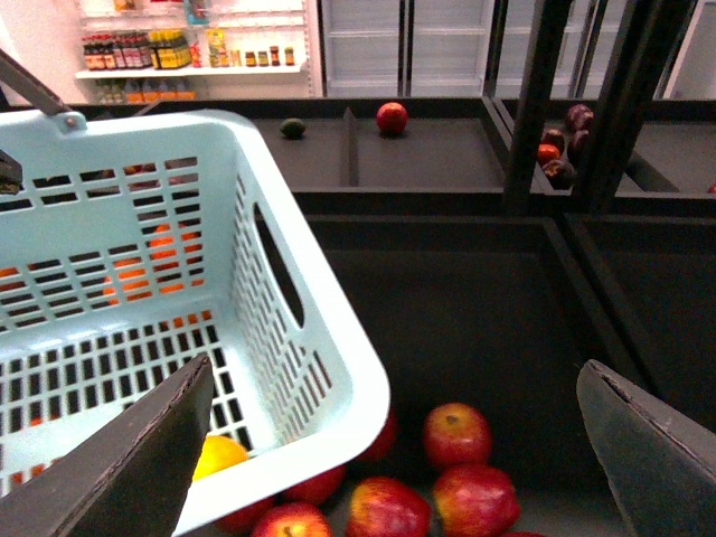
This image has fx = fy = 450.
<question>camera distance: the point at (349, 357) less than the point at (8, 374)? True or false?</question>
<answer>True</answer>
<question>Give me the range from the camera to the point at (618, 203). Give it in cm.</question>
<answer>85.5</answer>
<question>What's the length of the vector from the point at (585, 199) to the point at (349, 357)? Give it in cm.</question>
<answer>76.4</answer>
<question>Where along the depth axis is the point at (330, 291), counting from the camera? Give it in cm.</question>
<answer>26.0</answer>
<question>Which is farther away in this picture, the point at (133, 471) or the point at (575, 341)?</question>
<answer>point at (575, 341)</answer>
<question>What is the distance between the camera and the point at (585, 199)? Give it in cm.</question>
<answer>83.6</answer>
